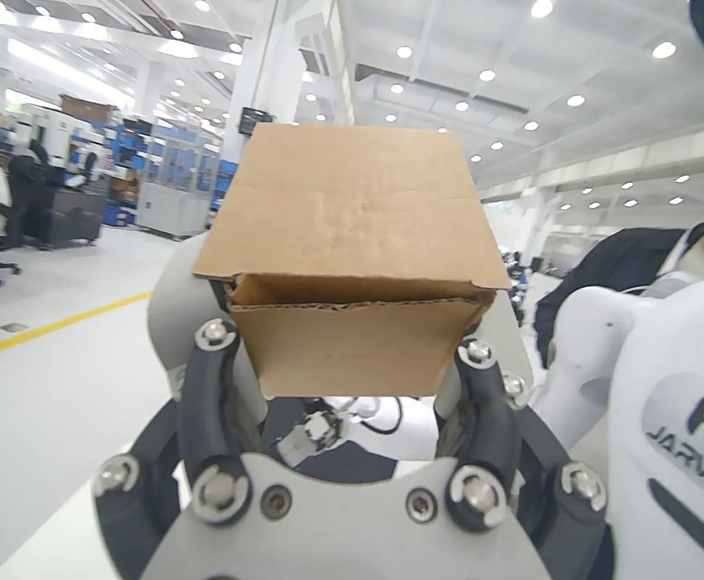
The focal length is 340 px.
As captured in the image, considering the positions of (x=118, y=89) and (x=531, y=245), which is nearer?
(x=118, y=89)

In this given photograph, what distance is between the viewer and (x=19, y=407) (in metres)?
1.525

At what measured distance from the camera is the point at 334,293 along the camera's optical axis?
99mm

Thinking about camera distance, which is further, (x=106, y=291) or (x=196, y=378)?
(x=106, y=291)

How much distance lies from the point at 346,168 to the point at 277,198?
0.090 ft

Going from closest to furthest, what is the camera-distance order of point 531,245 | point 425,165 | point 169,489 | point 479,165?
point 169,489 < point 425,165 < point 531,245 < point 479,165

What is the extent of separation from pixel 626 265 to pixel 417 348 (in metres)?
0.870

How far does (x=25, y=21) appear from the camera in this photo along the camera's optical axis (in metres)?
4.729

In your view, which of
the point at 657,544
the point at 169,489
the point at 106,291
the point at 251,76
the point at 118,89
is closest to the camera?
the point at 169,489

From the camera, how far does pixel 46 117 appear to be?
3.273 metres

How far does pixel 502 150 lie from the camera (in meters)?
7.603

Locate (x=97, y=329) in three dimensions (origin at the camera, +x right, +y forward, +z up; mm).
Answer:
(-1810, 2365, -286)

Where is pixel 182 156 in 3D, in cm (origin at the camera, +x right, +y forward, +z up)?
(-289.4, 556.6, 227.9)

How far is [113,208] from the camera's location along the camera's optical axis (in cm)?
534.3

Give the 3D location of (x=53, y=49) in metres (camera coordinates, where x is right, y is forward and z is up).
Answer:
(-5.115, 5.104, 4.088)

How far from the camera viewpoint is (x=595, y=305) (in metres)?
0.422

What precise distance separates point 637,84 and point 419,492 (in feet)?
21.214

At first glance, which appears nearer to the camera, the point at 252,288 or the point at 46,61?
the point at 252,288

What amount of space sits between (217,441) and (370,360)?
60 millimetres

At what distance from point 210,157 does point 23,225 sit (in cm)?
312.9

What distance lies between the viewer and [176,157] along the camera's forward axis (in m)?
5.542

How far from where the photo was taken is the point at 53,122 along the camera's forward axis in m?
3.355

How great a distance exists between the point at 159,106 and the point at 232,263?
7882 mm
